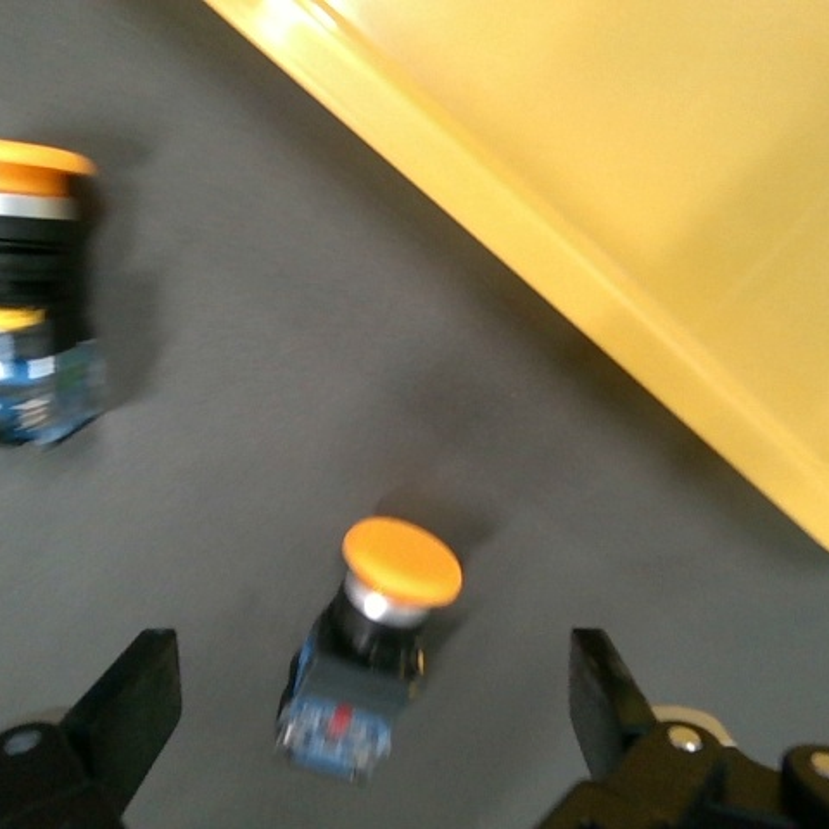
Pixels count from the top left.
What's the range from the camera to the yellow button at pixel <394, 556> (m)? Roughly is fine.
Around 0.21m.
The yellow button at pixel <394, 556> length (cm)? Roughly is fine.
Somewhere around 4cm.
